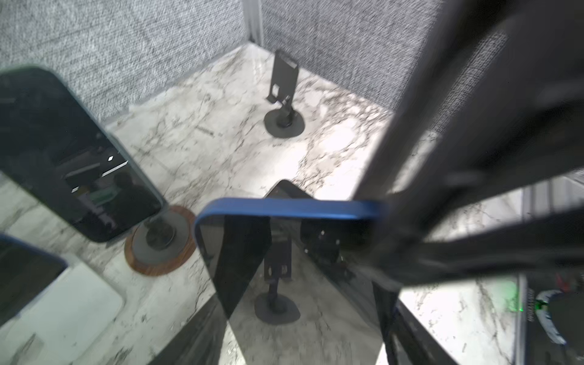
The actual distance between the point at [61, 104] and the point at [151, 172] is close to 18.7 cm.
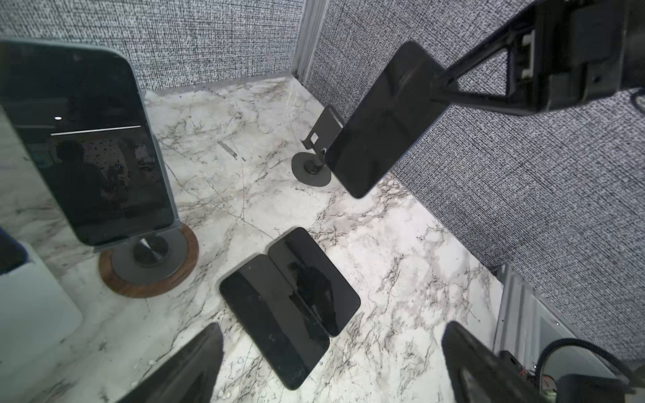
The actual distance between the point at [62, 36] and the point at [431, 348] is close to 67.5 cm.
